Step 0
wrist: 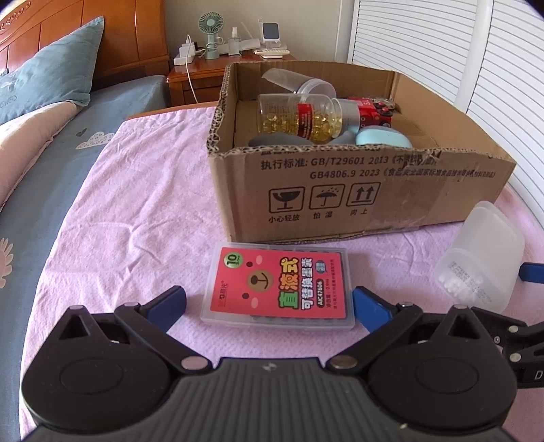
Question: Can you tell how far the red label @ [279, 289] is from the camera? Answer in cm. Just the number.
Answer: 14.4

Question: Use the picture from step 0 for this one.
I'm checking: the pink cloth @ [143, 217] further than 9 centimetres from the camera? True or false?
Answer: True

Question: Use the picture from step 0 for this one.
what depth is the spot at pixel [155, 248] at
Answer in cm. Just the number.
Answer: 17.3

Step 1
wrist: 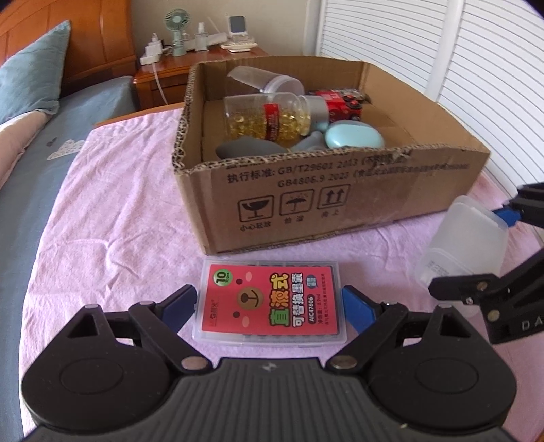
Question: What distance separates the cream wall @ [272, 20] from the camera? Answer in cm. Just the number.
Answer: 88.6

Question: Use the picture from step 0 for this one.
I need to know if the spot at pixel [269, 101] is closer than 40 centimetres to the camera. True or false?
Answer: True

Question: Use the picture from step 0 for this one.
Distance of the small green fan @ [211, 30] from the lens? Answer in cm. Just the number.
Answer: 73.4

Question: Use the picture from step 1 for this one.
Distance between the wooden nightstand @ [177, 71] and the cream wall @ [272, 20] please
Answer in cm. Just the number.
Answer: 61.0

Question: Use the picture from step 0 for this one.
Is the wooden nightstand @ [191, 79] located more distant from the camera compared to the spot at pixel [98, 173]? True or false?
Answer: True

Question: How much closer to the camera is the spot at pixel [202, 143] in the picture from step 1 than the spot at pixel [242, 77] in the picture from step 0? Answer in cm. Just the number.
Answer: 6.5

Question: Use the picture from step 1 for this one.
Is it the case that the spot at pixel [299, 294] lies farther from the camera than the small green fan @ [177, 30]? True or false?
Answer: False

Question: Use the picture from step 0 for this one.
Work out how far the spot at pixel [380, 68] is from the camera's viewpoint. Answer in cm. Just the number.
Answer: 79.5

